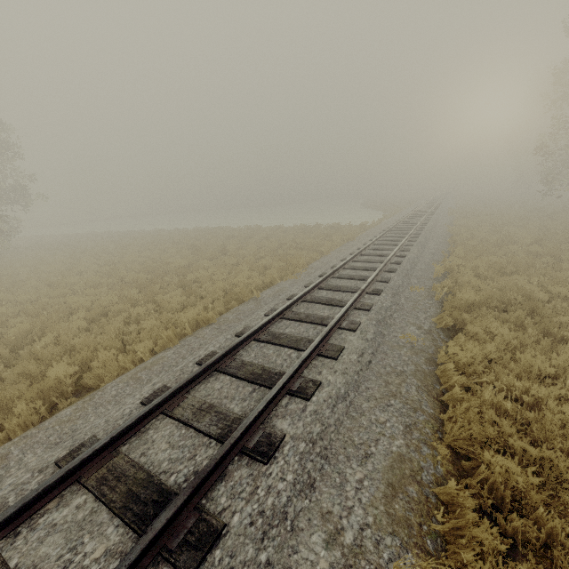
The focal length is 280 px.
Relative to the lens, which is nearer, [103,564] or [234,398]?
[103,564]

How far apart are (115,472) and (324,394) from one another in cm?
300

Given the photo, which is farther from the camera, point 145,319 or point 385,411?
point 145,319

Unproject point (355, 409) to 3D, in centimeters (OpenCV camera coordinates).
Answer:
(111, 195, 445)

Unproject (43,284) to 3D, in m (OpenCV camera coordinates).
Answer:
(-11.39, 0.02, 13.42)

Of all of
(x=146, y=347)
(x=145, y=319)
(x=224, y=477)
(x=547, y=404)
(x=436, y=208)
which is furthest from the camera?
(x=436, y=208)

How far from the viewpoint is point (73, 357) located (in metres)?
7.04

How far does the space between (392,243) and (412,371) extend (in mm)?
11261

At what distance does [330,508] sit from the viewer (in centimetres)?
310

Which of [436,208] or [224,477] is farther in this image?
[436,208]

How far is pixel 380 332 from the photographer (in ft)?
21.6

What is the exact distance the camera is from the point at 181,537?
9.04 feet

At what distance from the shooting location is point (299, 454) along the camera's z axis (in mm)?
3623

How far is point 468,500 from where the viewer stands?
322 centimetres

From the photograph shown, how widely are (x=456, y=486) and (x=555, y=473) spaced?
131 cm

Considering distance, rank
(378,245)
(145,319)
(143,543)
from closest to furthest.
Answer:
(143,543), (145,319), (378,245)

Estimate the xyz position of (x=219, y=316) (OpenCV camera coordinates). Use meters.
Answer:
(-2.00, 0.97, 8.71)

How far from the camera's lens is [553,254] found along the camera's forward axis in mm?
11703

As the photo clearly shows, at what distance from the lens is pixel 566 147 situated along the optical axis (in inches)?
758

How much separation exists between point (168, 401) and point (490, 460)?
4.67 metres

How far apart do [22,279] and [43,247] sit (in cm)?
1433

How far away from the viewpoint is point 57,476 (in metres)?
3.29
